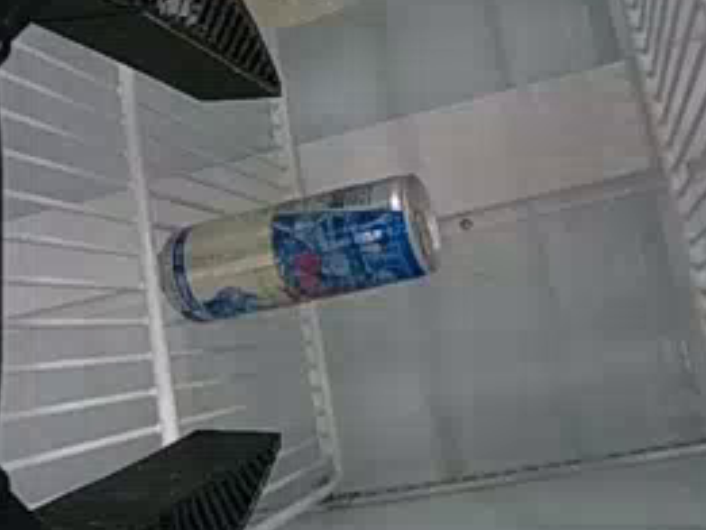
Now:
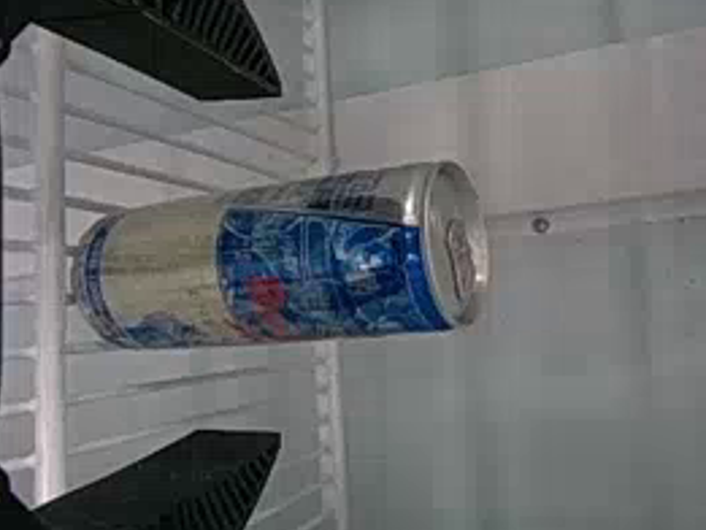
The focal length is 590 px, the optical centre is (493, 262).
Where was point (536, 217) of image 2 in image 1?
[462, 219]
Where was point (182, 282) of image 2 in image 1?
[245, 265]
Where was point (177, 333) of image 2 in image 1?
[240, 302]
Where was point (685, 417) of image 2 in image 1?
[584, 348]
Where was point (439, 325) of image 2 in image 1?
[417, 272]
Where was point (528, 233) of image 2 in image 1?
[457, 231]
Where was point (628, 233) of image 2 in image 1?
[531, 223]
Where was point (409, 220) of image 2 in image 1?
[395, 208]
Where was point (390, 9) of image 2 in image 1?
[334, 71]
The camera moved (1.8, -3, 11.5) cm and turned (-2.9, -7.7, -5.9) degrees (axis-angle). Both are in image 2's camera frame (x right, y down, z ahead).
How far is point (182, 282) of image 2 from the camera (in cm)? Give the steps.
In image 1: (245, 265)
Lens distortion: small
Without the rotation = (245, 265) rotated by (2.9, 7.7, 5.9) degrees = (336, 215)
Disparity in x = 336 - 182 = 154 px
Pixels from centre = 336 - 493 = -157 px
Depth = (focal length * move right - pixels from centre * move ahead) / disparity = (590 * 1.8 - (-157) * 11.5) / 154 = (1062 - (-1805.5)) / 154 = 2867.5 / 154 = 18.6 cm
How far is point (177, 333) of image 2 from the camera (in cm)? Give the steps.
In image 1: (240, 302)
Lens distortion: small
Without the rotation = (240, 302) rotated by (2.9, 7.7, 5.9) degrees = (328, 250)
Disparity in x = 328 - 177 = 151 px
Pixels from centre = 328 - 493 = -165 px
Depth = (focal length * move right - pixels from centre * move ahead) / disparity = (590 * 1.8 - (-165) * 11.5) / 151 = (1062 - (-1897.5)) / 151 = 2959.5 / 151 = 19.6 cm
